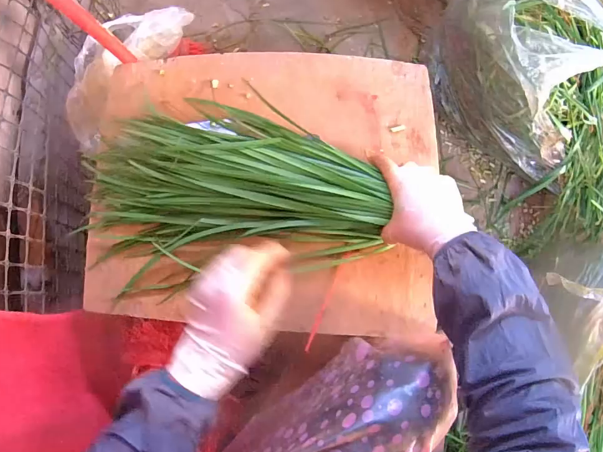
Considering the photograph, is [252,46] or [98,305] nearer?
[98,305]

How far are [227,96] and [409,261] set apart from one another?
1.011 ft

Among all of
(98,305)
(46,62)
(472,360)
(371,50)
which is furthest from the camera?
(371,50)

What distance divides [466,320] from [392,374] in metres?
0.09

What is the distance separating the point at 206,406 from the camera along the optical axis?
0.943 ft

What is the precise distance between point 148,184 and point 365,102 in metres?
0.29

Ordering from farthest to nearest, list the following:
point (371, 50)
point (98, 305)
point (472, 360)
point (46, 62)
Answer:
point (371, 50)
point (46, 62)
point (98, 305)
point (472, 360)

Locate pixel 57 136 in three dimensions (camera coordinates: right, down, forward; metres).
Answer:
(-0.401, -0.165, 0.538)

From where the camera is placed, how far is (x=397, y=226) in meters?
0.38

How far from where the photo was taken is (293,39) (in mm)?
798

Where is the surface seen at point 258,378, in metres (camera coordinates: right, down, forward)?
(-0.077, 0.292, 0.691)

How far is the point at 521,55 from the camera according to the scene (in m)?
0.40

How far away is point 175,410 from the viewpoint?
27.0cm

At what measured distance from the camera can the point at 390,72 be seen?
0.49 metres

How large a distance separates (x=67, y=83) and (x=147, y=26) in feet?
0.57

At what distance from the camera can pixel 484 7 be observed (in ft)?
1.45

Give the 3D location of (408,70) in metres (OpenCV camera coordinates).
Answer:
(0.156, -0.216, 0.490)

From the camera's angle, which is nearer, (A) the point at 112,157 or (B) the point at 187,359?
(B) the point at 187,359

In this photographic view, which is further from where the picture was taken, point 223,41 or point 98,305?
point 223,41

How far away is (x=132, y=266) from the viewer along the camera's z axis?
44.3cm

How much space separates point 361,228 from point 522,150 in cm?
33.9

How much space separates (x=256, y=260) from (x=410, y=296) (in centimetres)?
21.6

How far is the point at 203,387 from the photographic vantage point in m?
0.29
